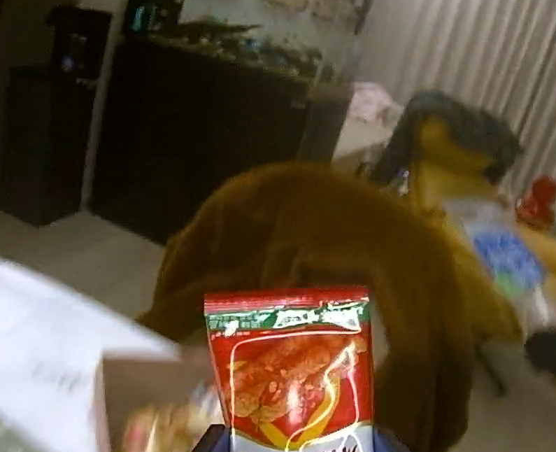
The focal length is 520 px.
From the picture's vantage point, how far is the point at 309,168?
0.819m

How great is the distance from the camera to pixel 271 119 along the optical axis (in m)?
1.998

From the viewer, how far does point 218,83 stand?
2.038m

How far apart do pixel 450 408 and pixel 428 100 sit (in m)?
1.473

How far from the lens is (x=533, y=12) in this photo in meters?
3.733

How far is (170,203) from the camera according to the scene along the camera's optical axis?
7.507 feet

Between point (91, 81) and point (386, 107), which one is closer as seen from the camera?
point (91, 81)

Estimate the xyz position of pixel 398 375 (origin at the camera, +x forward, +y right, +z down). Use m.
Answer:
(0.637, 0.154, 0.187)

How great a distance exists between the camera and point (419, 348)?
64.0 cm

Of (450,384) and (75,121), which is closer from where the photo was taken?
(450,384)

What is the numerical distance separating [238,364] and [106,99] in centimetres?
235.3

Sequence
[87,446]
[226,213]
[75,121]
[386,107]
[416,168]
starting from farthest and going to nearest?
[386,107] > [75,121] > [416,168] > [226,213] > [87,446]

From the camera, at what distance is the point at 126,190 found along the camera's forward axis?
2378mm

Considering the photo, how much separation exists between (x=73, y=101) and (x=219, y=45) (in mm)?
695

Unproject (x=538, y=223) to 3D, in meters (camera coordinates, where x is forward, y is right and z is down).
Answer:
(2.955, 1.584, -0.060)

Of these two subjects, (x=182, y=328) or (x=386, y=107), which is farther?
(x=386, y=107)

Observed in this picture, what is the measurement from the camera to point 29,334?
1.506ft

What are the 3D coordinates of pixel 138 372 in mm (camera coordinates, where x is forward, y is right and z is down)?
(387, -109, 111)

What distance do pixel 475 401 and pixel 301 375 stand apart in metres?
1.976

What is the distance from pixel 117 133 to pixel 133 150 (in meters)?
0.120

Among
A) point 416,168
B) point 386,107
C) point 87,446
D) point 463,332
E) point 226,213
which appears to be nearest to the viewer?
point 87,446

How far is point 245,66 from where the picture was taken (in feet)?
6.488

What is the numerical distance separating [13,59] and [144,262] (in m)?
1.392
